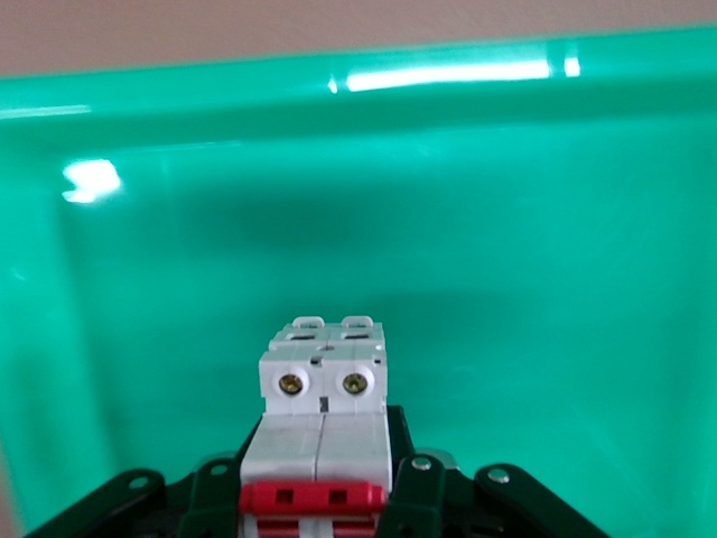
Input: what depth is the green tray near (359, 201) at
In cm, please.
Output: Approx. 17.6 cm
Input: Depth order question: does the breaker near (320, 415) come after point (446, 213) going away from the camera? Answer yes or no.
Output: No
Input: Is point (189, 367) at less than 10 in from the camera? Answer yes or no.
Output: Yes
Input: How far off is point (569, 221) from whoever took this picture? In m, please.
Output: Approx. 0.175 m
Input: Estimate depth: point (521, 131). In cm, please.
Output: Approx. 16.7 cm
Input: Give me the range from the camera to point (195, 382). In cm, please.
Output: Approx. 20.0 cm
